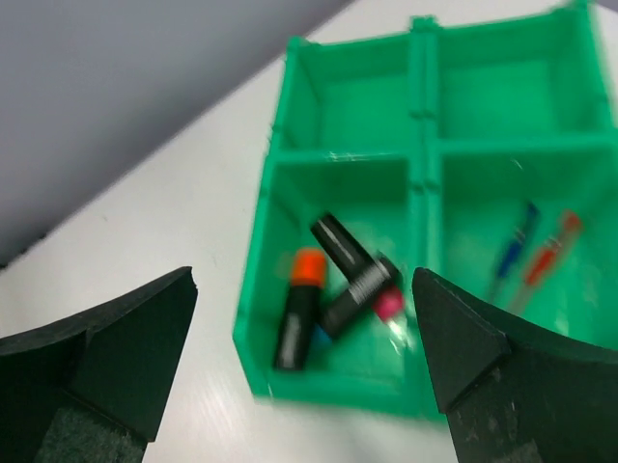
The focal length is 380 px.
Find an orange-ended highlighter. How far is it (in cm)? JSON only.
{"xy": [301, 311], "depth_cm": 28.9}
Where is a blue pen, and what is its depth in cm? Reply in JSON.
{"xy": [522, 233], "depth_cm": 28.6}
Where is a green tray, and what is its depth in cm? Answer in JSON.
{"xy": [419, 134], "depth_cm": 26.8}
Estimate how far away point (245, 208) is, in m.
0.382
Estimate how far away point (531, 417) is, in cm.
6.7
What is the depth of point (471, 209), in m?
0.307
